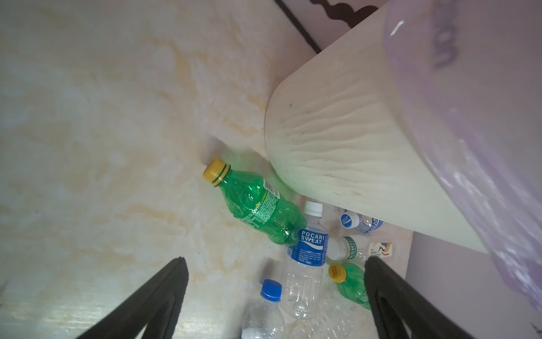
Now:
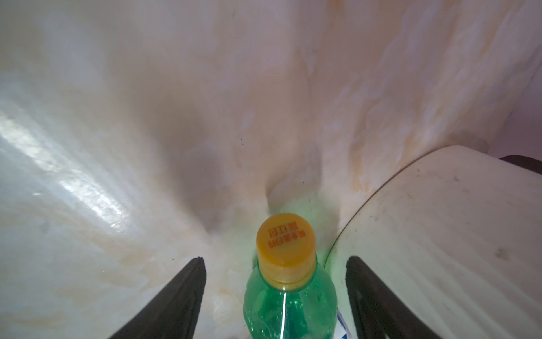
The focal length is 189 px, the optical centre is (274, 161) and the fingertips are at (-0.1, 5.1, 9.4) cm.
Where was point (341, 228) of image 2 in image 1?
[266, 156]
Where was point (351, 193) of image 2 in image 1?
[249, 137]
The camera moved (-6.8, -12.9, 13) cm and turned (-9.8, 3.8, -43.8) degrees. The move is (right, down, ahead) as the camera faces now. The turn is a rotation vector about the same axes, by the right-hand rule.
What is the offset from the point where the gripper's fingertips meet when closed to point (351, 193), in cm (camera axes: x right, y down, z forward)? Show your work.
In image 1: (249, 137)
Lens distortion: small
Corrected for the turn = (249, 137) rotated by (9.8, -3.8, 43.8) degrees = (273, 90)
Shift in y = 90 − 193 = -103 px
Pixels from centre = 90 − 161 = -71 px
Depth = (focal length × move down − pixels from centre × move ahead) ÷ shift = (189 × (-12.9) − (-71) × 13) ÷ (-103) = (-2438.1 − (-923)) ÷ (-103) = -1515.1 ÷ (-103) = 14.7 cm
Right of the camera = (x − centre x) × depth ÷ focal length = (351 − 274) × 14.7 ÷ 189 = 6.0 cm
Down from the camera = (y − centre y) × depth ÷ focal length = (193 − 161) × 14.7 ÷ 189 = 2.5 cm
From the fingertips = (right, down, depth) − fingertips = (6.0, 2.5, 14.7) − (-0.1, 5.1, 9.4) = (6.1, -2.6, 5.3) cm
Is that point where the fingertips would close? no
